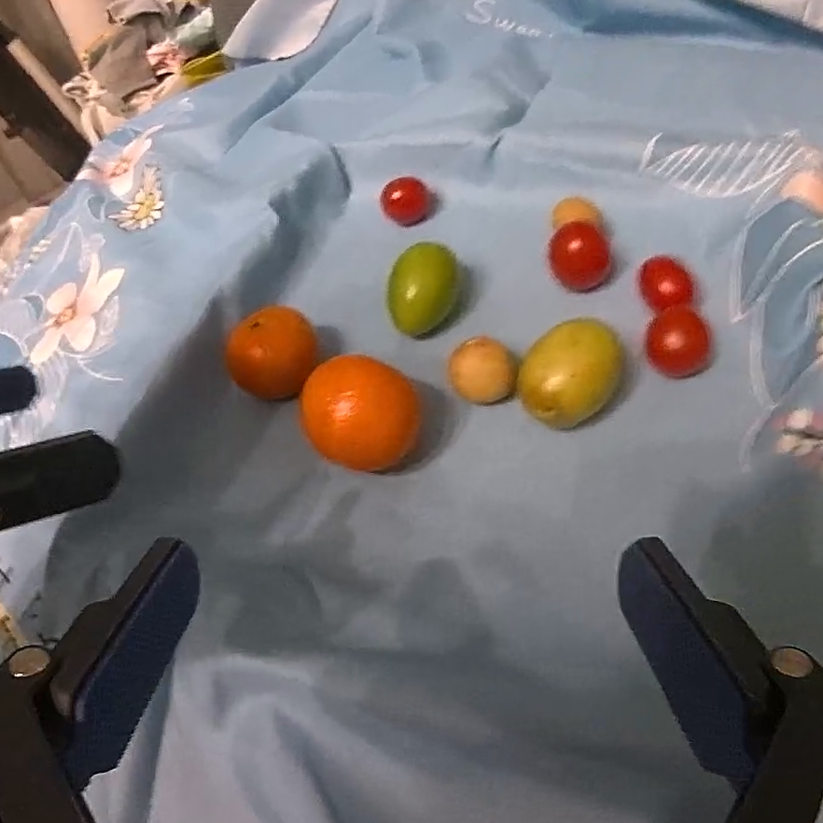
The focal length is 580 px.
Reading this image like a line of Arabic text, which would you reach first, the orange @ [357, 407] or the green oval fruit @ [570, 373]?
Answer:
the green oval fruit
If I tell someone standing where the camera is to look left of the green oval fruit @ [570, 373] to find the orange @ [357, 407], is that correct advice?
Answer:
yes
